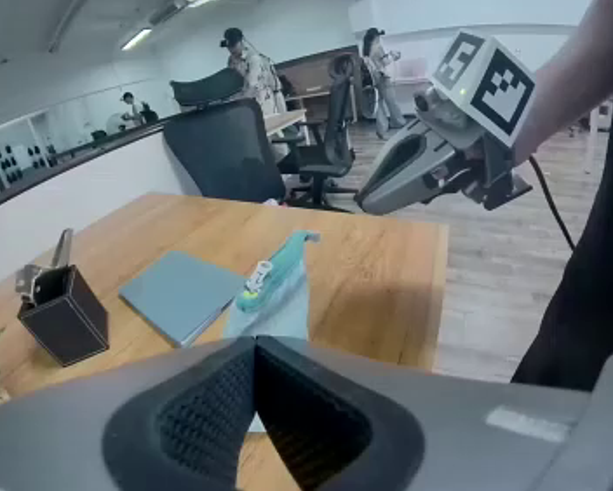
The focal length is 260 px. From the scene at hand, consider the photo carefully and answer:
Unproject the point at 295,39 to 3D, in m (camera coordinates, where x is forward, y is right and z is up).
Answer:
(3.416, -0.064, 3.256)

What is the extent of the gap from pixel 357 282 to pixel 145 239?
1.698 feet

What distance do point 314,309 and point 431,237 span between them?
0.826ft

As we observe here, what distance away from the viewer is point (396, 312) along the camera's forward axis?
13.78 inches

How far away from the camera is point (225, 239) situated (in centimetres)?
54.4

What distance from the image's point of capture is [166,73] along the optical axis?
167.04 inches

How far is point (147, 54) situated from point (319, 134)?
15.988 ft

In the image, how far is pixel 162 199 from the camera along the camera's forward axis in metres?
0.795

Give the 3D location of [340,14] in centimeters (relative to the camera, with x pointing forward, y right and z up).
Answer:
(300.2, 64.2, 331.7)

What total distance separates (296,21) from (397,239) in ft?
14.563

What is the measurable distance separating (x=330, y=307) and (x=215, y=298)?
177mm

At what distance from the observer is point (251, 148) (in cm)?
113.5

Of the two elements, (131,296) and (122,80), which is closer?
(131,296)

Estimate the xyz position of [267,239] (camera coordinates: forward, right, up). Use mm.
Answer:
(525, -78, 12)

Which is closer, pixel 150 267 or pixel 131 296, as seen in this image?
pixel 131 296

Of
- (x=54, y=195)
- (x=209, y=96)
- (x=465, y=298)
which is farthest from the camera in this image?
(x=465, y=298)

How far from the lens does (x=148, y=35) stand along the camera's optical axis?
3647 millimetres

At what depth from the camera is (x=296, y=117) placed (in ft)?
6.444

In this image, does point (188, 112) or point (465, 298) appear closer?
point (188, 112)

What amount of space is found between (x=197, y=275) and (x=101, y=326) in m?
0.184

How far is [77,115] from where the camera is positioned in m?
3.200

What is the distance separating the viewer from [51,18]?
178.1 centimetres

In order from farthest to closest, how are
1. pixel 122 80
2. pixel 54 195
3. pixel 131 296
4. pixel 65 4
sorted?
pixel 122 80 > pixel 65 4 > pixel 54 195 > pixel 131 296
